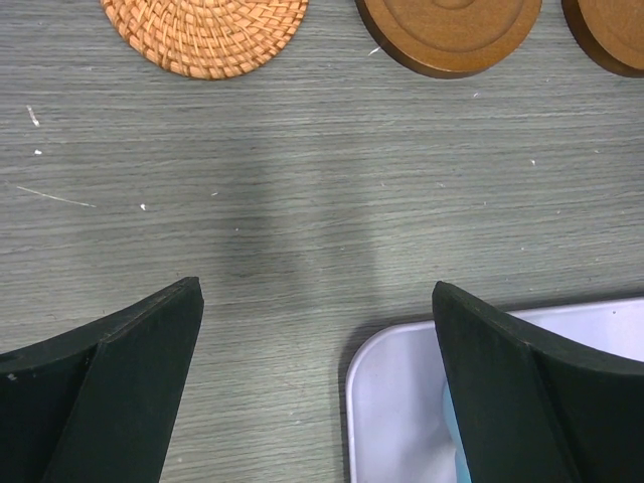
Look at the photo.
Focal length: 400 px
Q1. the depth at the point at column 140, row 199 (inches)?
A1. 8 in.

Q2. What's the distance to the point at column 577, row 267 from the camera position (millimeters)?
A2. 245 mm.

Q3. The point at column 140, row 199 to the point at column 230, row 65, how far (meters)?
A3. 0.08 m.

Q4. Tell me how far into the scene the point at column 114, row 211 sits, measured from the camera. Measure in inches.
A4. 8 in.

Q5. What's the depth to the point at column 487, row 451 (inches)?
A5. 4 in.

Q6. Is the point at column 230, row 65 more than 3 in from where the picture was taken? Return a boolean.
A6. True

